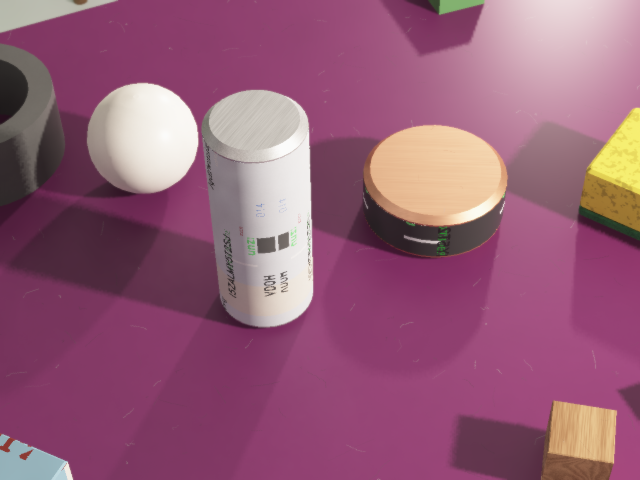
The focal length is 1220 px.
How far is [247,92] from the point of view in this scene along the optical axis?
0.62 meters

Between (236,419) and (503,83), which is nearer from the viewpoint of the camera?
(236,419)

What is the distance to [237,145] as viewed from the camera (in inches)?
23.19

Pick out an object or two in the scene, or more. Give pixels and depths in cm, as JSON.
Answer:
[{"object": "can", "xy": [260, 205], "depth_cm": 60.8}, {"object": "ball", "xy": [142, 138], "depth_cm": 71.0}]

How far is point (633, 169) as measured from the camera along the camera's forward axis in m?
0.71

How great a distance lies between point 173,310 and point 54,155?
14.5 centimetres

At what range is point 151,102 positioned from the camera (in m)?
0.72

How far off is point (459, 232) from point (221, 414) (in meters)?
0.17

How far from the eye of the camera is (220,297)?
691mm

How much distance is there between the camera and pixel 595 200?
0.72m

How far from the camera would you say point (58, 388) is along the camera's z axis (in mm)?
657

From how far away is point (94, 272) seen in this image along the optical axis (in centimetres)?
71.4

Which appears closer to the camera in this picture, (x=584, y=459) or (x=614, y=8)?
(x=584, y=459)

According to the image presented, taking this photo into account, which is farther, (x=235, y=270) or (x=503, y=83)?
(x=503, y=83)

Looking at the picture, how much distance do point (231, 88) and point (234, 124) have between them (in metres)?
0.23

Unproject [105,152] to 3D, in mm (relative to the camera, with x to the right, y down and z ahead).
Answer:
(-126, -51, 717)

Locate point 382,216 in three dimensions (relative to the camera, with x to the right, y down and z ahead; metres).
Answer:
(0.036, -0.014, 0.709)

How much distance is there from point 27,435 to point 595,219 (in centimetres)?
35.2
